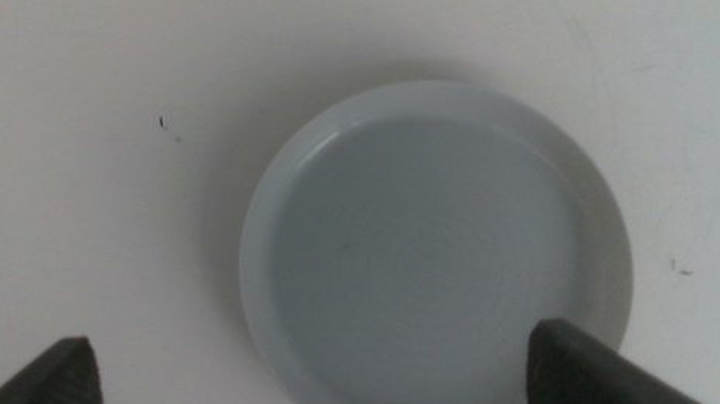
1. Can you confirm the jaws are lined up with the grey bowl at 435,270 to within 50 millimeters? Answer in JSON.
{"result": false}
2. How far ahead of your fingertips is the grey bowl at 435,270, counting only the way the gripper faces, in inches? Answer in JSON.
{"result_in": 7.9}
